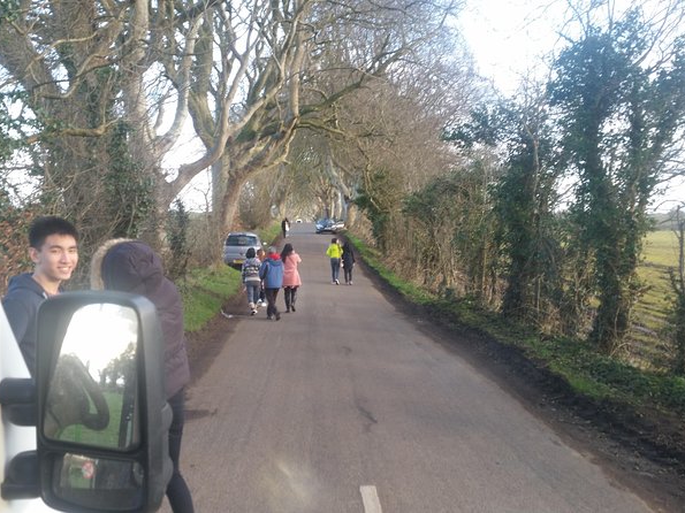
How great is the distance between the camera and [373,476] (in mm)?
6342

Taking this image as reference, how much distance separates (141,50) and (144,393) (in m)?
12.6

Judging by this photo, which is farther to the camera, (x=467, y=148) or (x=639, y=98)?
(x=467, y=148)

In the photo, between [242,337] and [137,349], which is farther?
[242,337]

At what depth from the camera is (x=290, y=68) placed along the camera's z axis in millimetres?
22444

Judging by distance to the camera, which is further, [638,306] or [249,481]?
[638,306]

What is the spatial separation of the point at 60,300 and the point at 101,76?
11152mm

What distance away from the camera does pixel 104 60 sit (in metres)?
12.1

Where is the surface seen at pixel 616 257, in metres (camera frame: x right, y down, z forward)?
(4.33, 0.01, 12.17)

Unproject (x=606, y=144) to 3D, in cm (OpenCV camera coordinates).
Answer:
(423, -180, 1234)

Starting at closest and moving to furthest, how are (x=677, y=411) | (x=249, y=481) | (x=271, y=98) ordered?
(x=249, y=481) < (x=677, y=411) < (x=271, y=98)

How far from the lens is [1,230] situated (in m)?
8.84

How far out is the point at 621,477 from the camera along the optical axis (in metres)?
6.66

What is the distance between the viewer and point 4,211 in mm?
9374

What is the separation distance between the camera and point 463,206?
20973 mm

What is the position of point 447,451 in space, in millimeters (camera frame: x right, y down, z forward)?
(974, 1815, 7143)

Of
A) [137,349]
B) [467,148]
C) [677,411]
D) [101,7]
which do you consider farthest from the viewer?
[467,148]

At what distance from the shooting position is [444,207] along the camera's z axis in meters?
22.8

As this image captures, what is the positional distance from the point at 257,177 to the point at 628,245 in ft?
130

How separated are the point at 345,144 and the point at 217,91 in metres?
7.55

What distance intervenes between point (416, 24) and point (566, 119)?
9068mm

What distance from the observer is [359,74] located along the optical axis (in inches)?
974

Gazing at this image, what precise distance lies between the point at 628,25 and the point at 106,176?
8.54 meters
